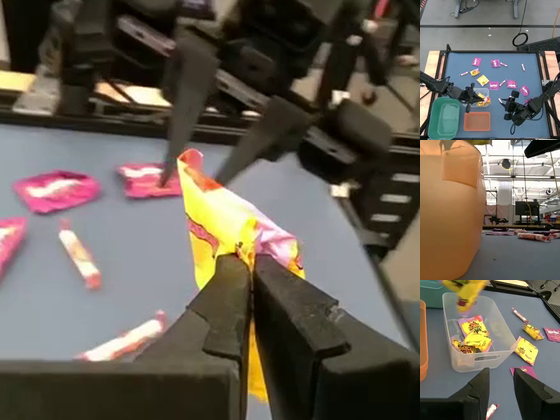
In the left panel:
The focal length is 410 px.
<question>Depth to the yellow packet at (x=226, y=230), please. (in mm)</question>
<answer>About 112 mm from the camera.</answer>
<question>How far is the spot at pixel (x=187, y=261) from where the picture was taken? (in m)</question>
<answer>0.426 m or so.</answer>
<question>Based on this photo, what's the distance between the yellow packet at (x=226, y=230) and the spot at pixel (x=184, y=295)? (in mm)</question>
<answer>About 290 mm, straight-line.</answer>
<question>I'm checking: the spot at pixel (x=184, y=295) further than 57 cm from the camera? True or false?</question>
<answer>False.</answer>
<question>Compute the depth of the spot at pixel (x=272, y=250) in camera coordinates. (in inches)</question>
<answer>4.3 in from the camera.</answer>
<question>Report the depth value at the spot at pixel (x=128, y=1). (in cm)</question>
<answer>The spot at pixel (x=128, y=1) sits about 23.2 cm away.</answer>
